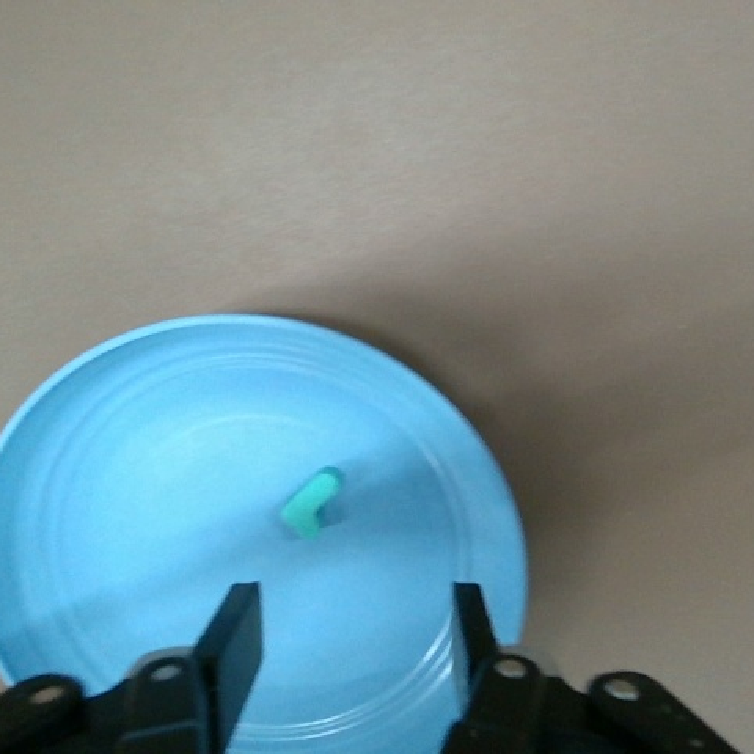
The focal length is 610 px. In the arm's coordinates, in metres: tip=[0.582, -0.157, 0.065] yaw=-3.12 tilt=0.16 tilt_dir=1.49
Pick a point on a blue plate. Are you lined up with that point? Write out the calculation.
Blue plate: pixel (121, 505)
Going straight down, the gripper lands at: (367, 509)
Error right in the picture ≈ -0.092 m
Error up in the picture ≈ 0.003 m
Picture right, in the arm's axes = (cos(yaw), sin(yaw)) = (cos(-3.12), sin(-3.12)) = (-1.000, -0.022)
Picture up, in the arm's axes = (-sin(yaw), cos(yaw)) = (0.022, -1.000)
Move = error right * picture right + error up * picture up = -0.092 * (-1.000, -0.022) + 0.003 * (0.022, -1.000) = (0.092, -0.001) m
New position = tip + move = (0.582, -0.157) + (0.092, -0.001) = (0.674, -0.158) m
Distance to move = sqrt(0.092^2 + (-0.001)^2) = 0.092 m
Lined up (within 0.02 m)? 0.092 >= 0.02, so no
